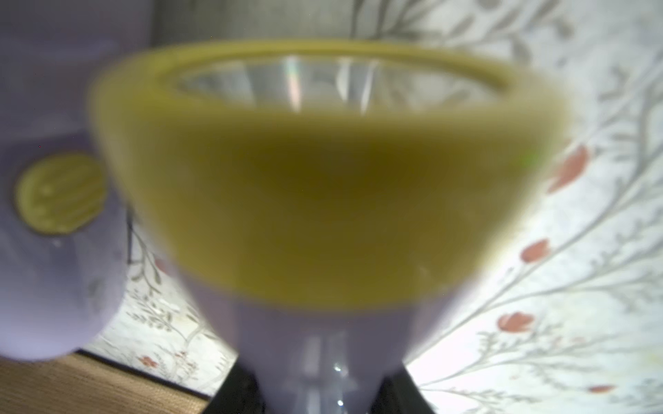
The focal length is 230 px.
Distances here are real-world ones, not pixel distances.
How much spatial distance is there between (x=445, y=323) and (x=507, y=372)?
4.3 cm

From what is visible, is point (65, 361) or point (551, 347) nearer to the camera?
point (551, 347)

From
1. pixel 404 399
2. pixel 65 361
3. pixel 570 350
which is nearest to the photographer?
pixel 404 399

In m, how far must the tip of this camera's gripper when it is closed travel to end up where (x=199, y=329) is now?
0.07

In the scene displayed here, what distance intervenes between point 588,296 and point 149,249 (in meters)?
0.15

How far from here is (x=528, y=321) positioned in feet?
0.26

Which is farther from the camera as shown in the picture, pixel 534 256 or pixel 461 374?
pixel 461 374

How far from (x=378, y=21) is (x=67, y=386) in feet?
0.81

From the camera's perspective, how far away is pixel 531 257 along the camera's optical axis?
67mm

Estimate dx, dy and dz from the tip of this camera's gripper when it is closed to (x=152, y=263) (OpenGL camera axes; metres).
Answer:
(-0.070, 0.027, 0.000)

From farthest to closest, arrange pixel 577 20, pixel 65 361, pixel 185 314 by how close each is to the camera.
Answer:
pixel 65 361
pixel 185 314
pixel 577 20

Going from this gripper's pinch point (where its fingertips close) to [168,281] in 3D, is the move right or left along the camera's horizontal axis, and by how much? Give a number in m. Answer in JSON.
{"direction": "left", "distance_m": 0.066}

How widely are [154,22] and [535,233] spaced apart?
0.11 metres

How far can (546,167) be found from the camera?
0.176 ft

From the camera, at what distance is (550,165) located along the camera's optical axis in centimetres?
5.4

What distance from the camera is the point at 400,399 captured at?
6.2 centimetres

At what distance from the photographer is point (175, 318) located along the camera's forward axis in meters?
0.12

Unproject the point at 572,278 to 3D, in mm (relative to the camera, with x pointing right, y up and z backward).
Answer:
(75, -21, -69)

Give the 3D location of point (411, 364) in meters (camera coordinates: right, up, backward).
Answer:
(0.042, -0.069, -0.106)

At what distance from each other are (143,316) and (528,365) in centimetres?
17.7

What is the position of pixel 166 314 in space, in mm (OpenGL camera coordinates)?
(-77, -52, -115)

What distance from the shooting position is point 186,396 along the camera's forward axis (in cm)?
16.6

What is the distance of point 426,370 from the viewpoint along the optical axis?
4.20 inches

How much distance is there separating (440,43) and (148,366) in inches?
8.67

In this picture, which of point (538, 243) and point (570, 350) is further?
point (570, 350)

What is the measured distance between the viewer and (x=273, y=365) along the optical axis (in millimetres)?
64

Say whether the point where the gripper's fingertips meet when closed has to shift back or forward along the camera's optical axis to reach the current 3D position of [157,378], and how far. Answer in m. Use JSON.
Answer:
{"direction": "forward", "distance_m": 0.069}
